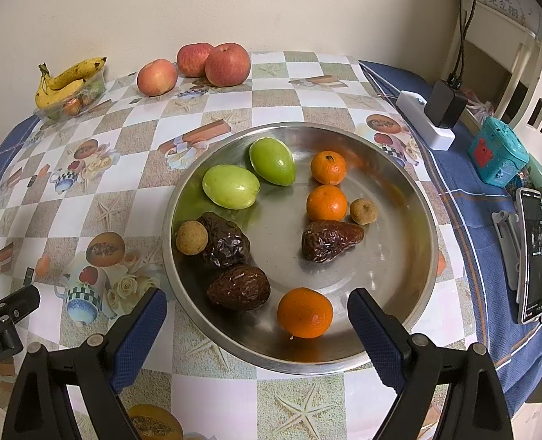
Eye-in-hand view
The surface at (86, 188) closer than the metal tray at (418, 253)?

no

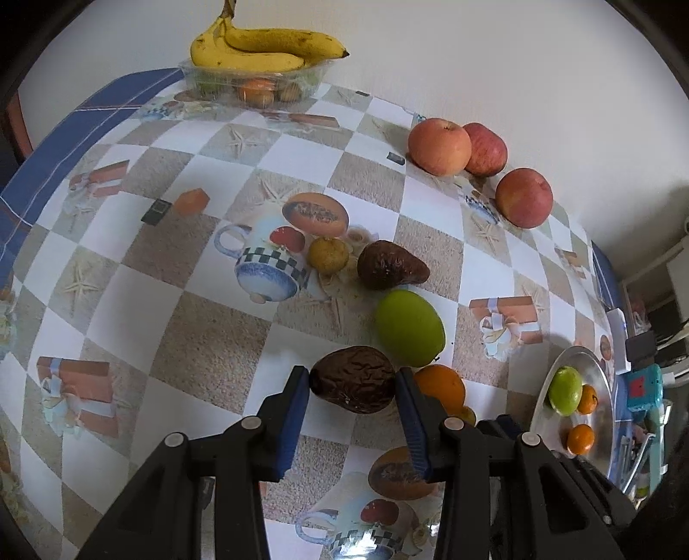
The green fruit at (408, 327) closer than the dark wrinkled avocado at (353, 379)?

no

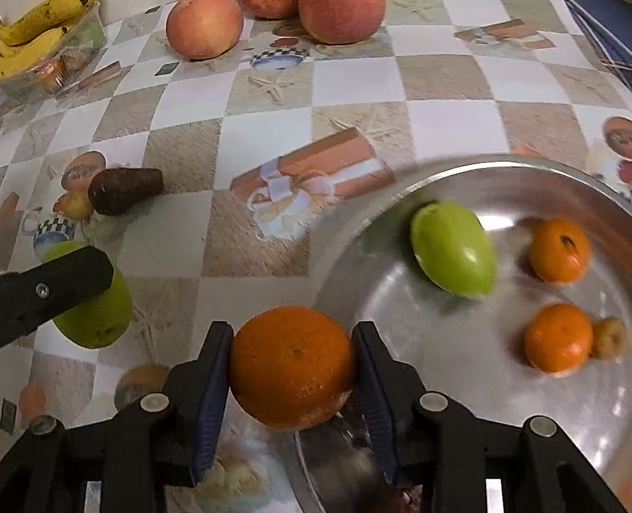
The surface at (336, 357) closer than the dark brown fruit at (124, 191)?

yes

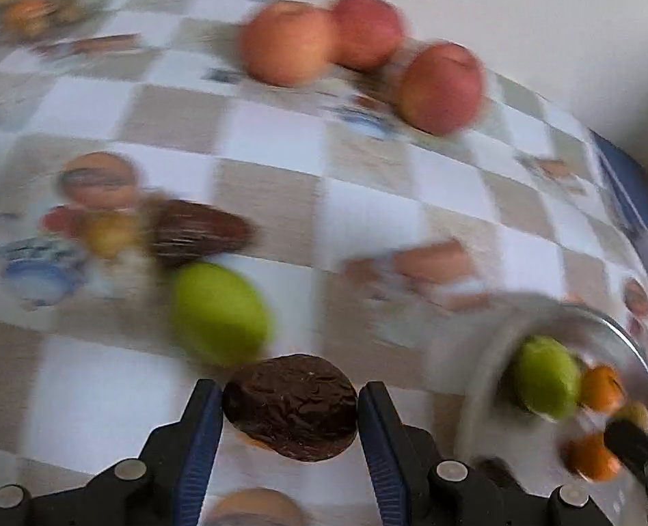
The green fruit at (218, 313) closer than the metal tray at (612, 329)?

yes

